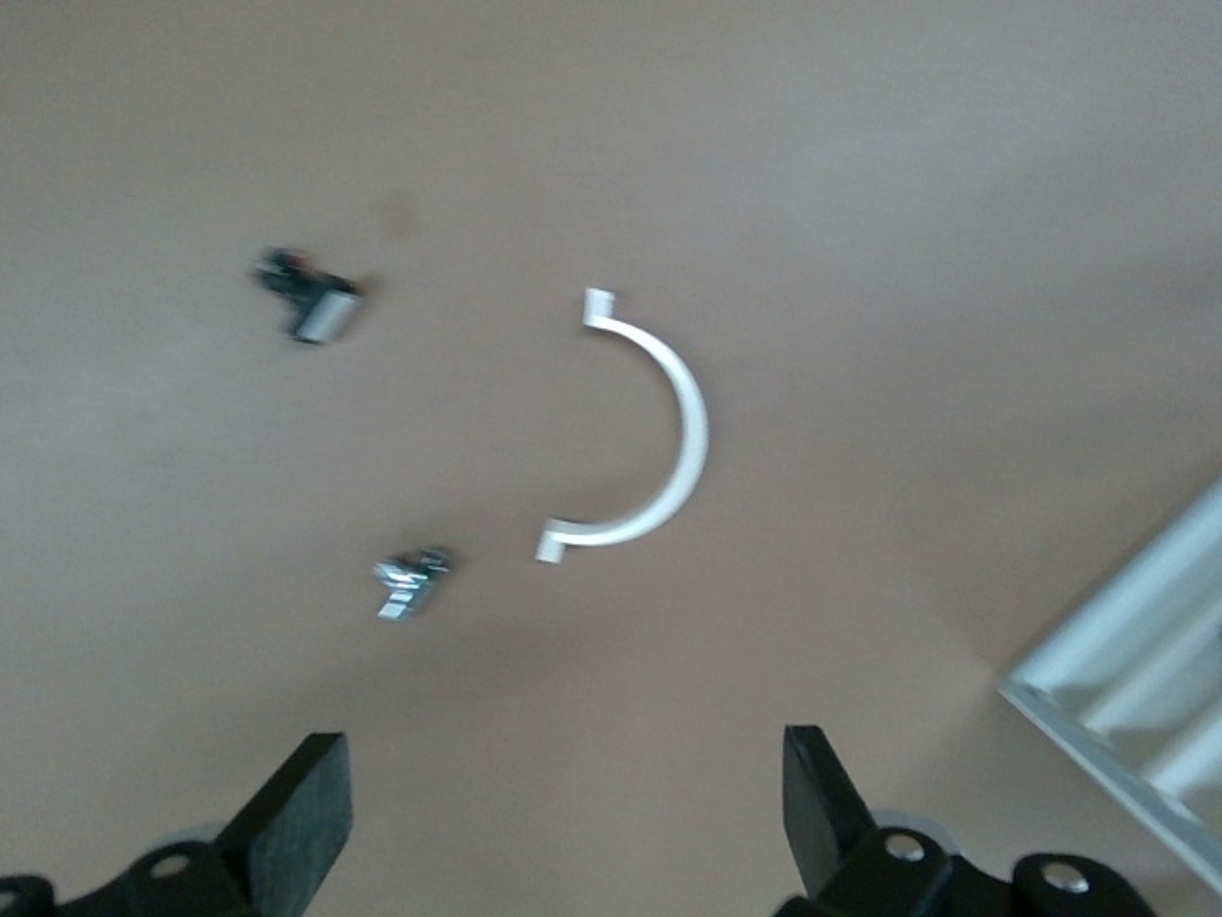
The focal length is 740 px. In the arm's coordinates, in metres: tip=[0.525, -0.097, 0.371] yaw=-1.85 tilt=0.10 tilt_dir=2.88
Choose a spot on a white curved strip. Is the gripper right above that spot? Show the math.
White curved strip: at (562, 533)
Spot straight below the gripper: (601, 454)
Error right in the image: about -0.029 m
Error up in the image: about -0.053 m
Image right, in the arm's axes = (cos(yaw), sin(yaw)) = (cos(-1.85), sin(-1.85)) = (-0.276, -0.961)
Image up, in the arm's axes = (-sin(yaw), cos(yaw)) = (0.961, -0.276)
Move = error right * image right + error up * image up = -0.029 * (-0.276, -0.961) + (-0.053) * (0.961, -0.276) = (-0.043, 0.042) m
Target = tip + move = (0.525, -0.097) + (-0.043, 0.042) = (0.482, -0.055) m
Distance to move = sqrt((-0.043)^2 + 0.042^2) = 0.060 m
Lined up (within 0.02 m)? 0.060 >= 0.02, so no
